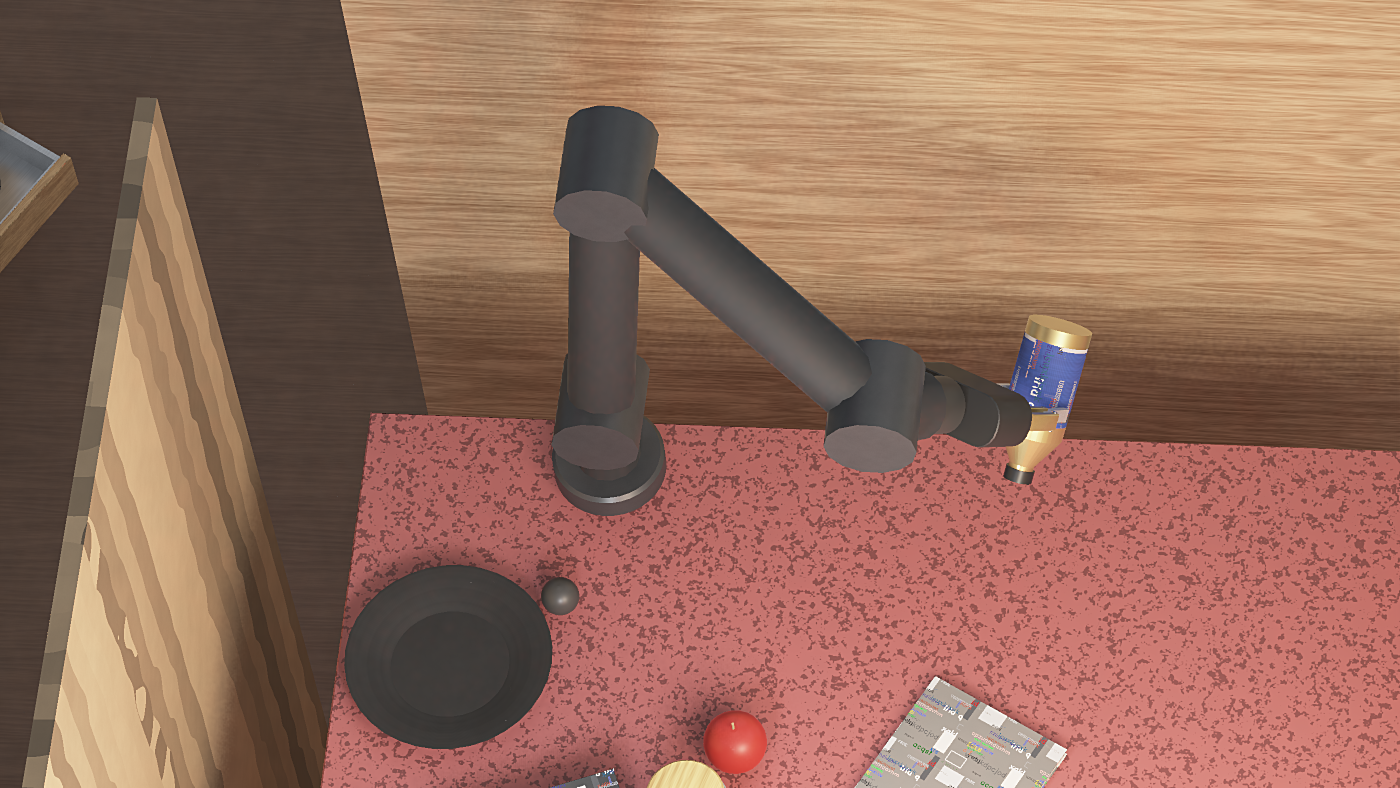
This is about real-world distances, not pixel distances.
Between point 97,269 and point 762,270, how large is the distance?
1873mm

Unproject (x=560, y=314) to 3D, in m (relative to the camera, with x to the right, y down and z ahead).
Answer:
(-0.155, -0.088, 5.817)

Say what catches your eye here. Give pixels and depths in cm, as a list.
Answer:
- bottle (1045, 385): 524.7 cm
- ball (560, 596): 537.8 cm

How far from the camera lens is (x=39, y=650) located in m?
6.416

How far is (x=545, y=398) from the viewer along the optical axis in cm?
597.6

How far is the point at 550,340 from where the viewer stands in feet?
19.246

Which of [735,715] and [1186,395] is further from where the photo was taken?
[1186,395]

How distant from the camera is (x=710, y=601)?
17.735 ft

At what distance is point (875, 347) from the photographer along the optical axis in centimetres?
505.9

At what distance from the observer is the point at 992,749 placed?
5283 mm

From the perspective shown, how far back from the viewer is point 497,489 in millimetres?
5492

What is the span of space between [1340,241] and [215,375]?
119.9cm

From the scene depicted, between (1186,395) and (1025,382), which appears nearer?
(1025,382)

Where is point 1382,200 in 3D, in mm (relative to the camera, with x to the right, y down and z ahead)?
(716, -203, 5487)

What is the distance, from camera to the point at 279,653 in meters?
5.874

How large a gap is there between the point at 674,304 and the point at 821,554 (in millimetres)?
468

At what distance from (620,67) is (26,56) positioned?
169.7cm
